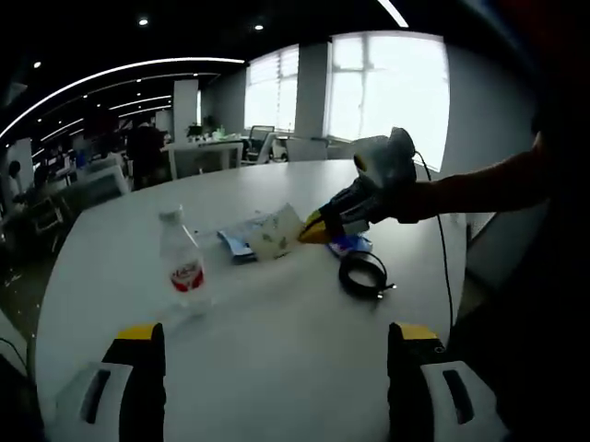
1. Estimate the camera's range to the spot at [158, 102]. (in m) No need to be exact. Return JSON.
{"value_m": 3.8}
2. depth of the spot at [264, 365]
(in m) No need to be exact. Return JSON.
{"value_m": 0.2}
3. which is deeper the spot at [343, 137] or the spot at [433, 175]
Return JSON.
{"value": "spot at [343, 137]"}
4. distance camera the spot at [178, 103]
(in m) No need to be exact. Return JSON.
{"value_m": 3.8}
